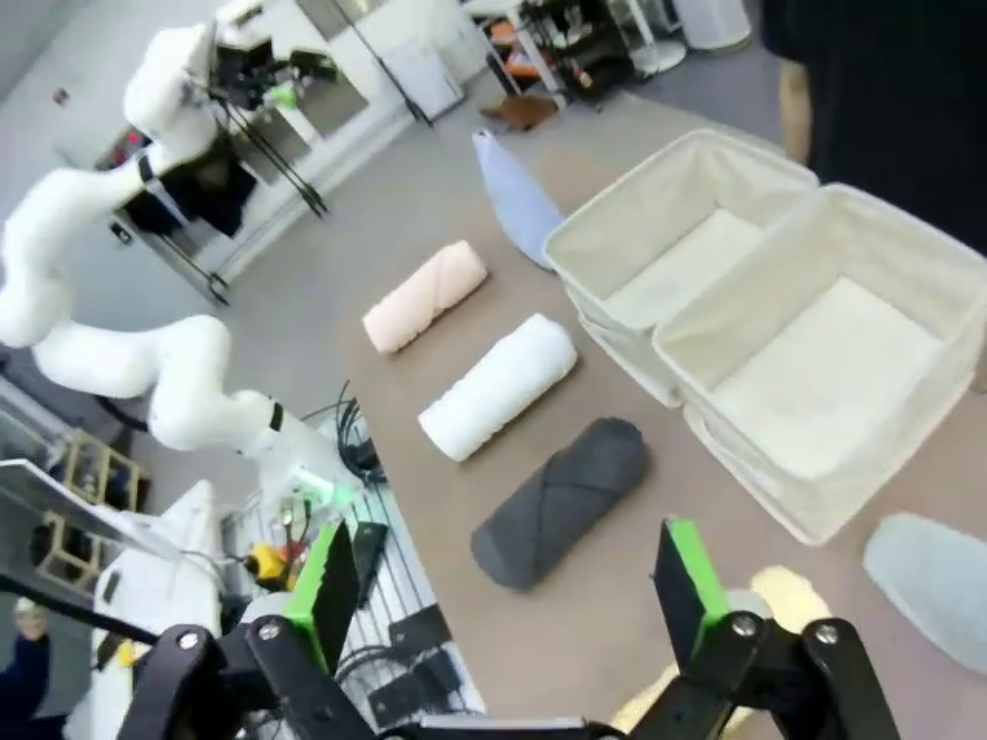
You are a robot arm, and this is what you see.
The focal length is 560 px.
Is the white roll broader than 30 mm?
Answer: yep
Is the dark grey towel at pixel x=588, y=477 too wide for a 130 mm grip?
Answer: nope
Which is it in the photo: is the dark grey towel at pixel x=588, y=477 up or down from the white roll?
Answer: down
